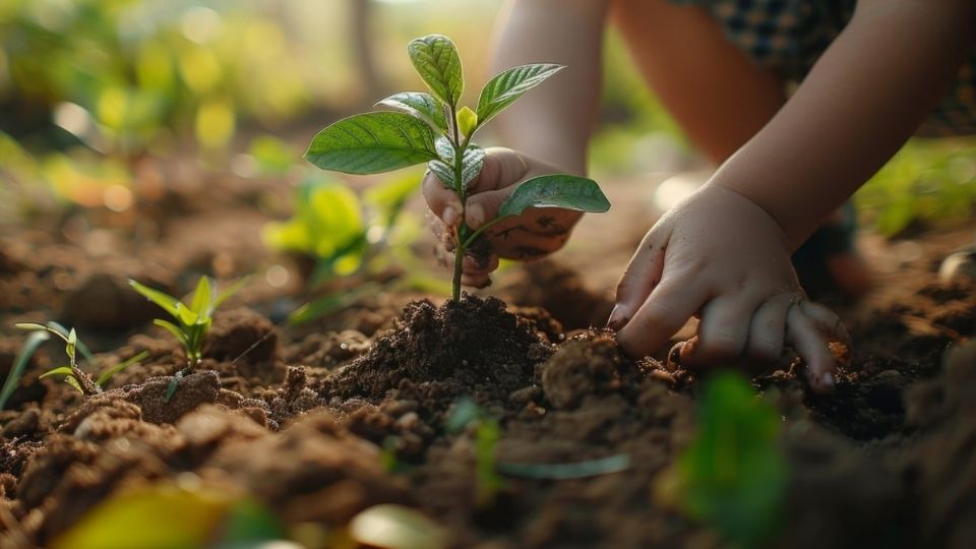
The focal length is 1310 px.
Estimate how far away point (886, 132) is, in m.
0.598
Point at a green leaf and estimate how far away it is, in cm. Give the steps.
Location: (372, 143)
Edges: (305, 153), (433, 137)
Apparent size = √((433 - 305)² + (153 - 137)²) = 129 px
Actual size ≈ 5.4 cm
Depth = focal length × actual size / apparent size = 1310 × 5.4 / 129 = 54.8 cm
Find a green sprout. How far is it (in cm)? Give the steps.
Location: (448, 138)
Edges: (323, 129), (604, 196)
Apparent size = √((604 - 323)² + (196 - 129)²) = 289 px
Actual size ≈ 12.1 cm
Depth = focal length × actual size / apparent size = 1310 × 12.1 / 289 = 54.8 cm
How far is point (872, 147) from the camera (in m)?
0.597
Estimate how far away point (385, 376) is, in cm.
56.0
